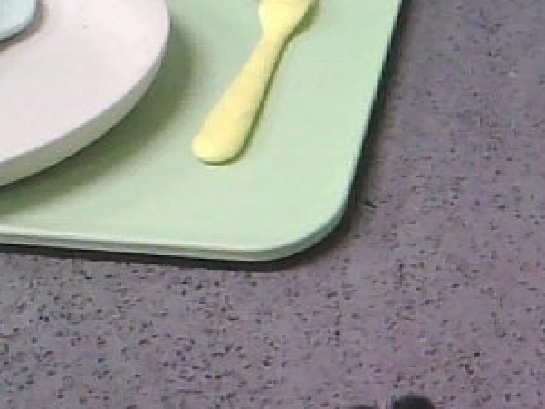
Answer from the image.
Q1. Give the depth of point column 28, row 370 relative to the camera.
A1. Approx. 32.4 cm.

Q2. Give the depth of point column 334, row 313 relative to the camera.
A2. Approx. 31.9 cm.

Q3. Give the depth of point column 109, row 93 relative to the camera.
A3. Approx. 44.3 cm.

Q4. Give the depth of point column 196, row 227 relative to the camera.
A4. Approx. 36.2 cm.

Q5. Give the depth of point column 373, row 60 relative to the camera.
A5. Approx. 43.3 cm.

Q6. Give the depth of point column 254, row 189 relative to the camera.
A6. Approx. 37.5 cm.

